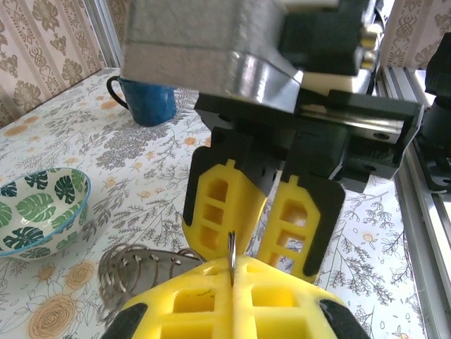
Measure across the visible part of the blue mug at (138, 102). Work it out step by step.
True size: about 12.1 cm
Endpoints: (112, 97), (175, 111)
Apparent size = sqrt((175 - 112)^2 + (111 - 97)^2) = 65 px
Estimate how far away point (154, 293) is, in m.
0.069
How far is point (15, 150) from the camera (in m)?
0.478
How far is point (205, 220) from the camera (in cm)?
12.9
